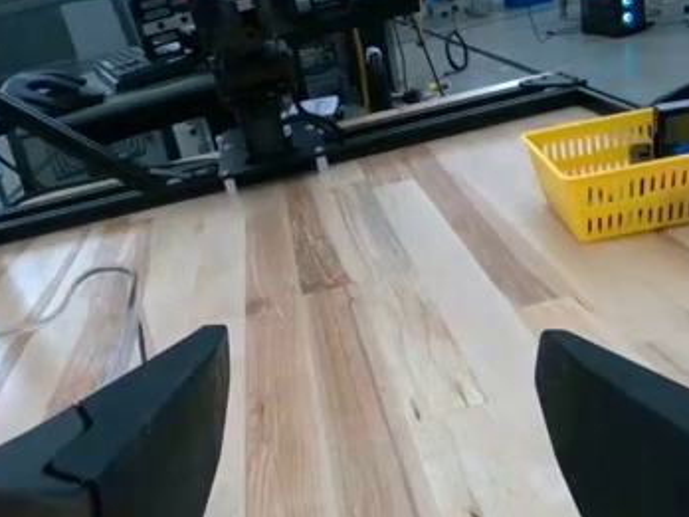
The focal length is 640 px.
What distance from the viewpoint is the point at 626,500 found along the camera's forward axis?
0.268 ft

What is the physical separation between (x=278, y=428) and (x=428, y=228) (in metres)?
0.249

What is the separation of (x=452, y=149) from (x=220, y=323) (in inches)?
14.34

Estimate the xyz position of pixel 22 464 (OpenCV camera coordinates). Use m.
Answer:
(-0.031, 0.020, 0.061)

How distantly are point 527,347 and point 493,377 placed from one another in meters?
0.033

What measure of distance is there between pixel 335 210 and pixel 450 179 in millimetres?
119

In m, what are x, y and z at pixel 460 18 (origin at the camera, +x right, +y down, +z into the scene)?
(1.077, -2.230, 5.941)

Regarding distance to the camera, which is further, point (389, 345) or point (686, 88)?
point (686, 88)

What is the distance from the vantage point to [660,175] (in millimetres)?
439

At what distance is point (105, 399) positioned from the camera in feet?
0.250

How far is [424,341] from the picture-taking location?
15.82 inches

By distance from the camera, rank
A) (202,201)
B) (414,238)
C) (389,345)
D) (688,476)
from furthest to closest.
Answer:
(202,201), (414,238), (389,345), (688,476)

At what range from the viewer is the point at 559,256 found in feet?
1.521

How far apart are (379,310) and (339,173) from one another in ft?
0.990

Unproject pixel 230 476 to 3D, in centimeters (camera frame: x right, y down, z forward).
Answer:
(-5.9, 11.2, 33.0)

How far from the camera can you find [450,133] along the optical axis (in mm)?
759

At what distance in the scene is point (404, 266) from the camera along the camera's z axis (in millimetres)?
493

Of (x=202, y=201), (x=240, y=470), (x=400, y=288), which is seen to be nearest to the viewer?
(x=240, y=470)

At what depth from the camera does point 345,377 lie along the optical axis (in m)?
0.386

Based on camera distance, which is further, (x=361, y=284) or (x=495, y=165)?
(x=495, y=165)

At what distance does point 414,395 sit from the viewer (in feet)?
1.181

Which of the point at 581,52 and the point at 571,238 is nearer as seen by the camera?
the point at 571,238

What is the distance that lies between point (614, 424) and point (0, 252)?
752 millimetres
